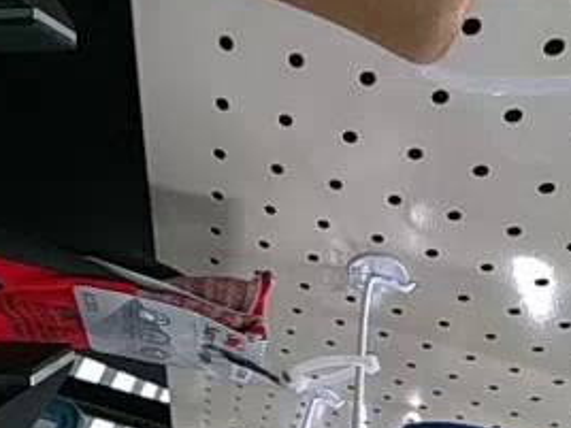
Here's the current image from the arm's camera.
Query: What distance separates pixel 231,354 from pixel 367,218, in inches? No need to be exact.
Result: Approx. 4 inches
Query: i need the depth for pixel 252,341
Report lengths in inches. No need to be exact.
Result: Approx. 8 inches
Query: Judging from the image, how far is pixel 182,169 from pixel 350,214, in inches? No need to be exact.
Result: Approx. 4 inches
